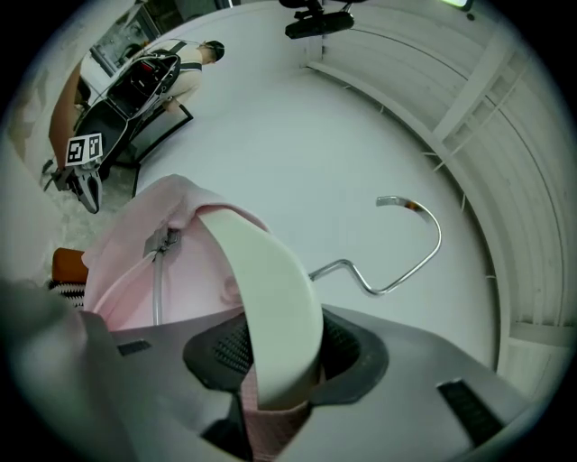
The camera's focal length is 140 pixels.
Distance from camera to the spot at (182, 158): does it exceed 2m? (Y/N)
Answer: N
